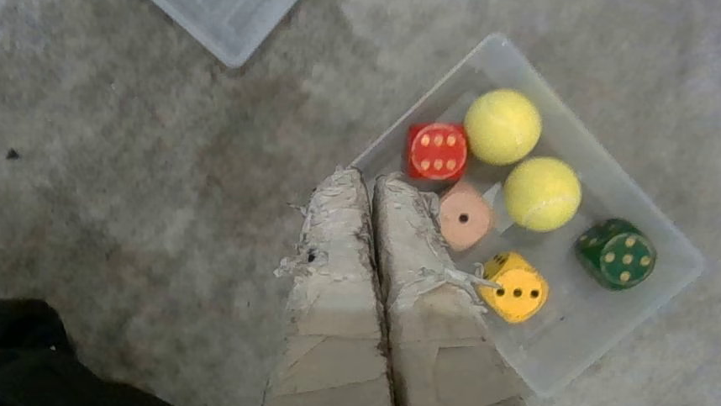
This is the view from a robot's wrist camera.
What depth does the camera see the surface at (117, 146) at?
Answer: 52 cm, roughly.
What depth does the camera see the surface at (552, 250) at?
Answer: 53 cm, roughly.
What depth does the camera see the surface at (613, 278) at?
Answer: 48 cm, roughly.
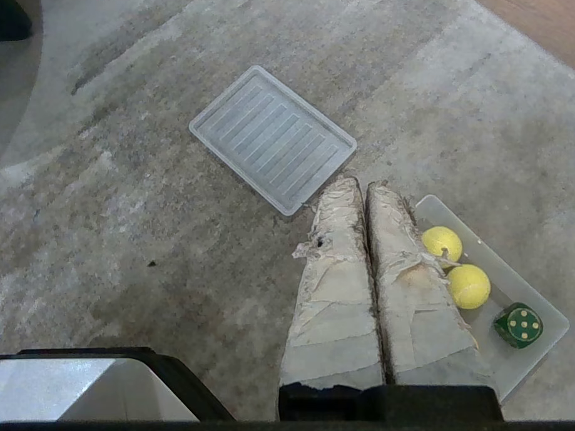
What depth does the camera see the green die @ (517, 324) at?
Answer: 52 cm, roughly.
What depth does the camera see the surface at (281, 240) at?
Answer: 67 cm, roughly.
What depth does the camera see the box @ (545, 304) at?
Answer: 51 cm, roughly.
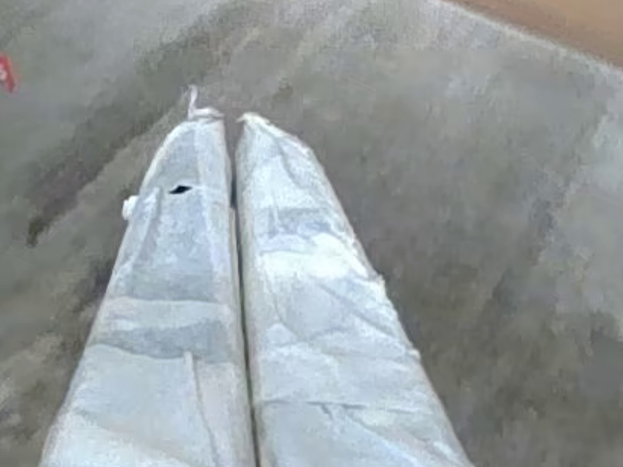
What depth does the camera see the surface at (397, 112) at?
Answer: 121 cm, roughly.
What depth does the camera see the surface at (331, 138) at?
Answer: 115 cm, roughly.
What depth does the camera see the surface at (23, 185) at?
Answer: 101 cm, roughly.
